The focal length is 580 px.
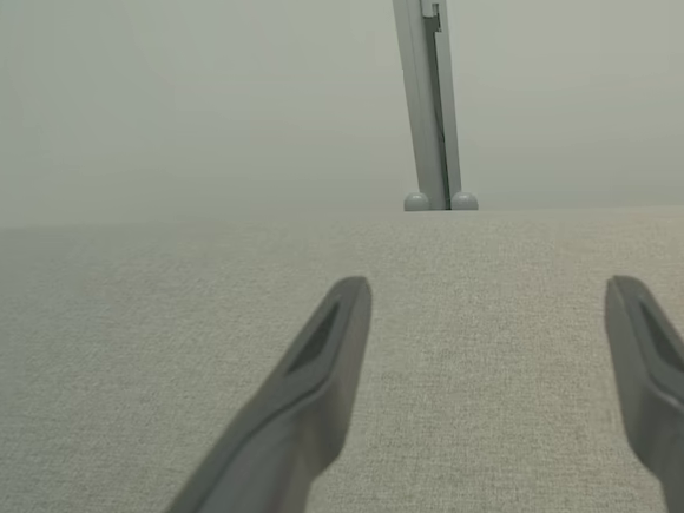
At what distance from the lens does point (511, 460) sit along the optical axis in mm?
270

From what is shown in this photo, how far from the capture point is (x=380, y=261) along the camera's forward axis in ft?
1.486

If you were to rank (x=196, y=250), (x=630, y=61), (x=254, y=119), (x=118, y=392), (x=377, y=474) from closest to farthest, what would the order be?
1. (x=377, y=474)
2. (x=118, y=392)
3. (x=196, y=250)
4. (x=630, y=61)
5. (x=254, y=119)

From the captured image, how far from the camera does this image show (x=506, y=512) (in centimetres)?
25.0

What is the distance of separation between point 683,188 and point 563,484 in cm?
65.5

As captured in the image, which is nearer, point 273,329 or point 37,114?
point 273,329

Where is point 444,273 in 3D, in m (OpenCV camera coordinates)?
(0.074, 0.012, 0.421)

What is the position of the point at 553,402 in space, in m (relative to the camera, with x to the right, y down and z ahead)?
(0.110, 0.078, 0.294)

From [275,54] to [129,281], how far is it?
46.2 centimetres

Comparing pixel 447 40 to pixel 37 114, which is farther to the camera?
pixel 37 114

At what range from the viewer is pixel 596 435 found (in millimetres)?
270

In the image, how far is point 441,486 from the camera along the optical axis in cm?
26.9

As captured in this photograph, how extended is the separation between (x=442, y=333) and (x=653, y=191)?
1.885ft

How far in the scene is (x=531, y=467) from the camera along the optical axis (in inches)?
10.41

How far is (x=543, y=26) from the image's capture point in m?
0.705

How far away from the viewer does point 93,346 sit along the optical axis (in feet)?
1.383

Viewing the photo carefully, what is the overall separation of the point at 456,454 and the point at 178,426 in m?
0.152

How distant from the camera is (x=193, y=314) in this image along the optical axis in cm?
43.4

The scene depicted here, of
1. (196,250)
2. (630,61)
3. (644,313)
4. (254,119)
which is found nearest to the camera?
(644,313)

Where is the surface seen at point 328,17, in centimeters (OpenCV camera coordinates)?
(-1.8, -32.2, 79.3)

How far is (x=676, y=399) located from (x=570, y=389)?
0.242 m

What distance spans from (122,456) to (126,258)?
24.5cm

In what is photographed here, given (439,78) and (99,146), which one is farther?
(99,146)
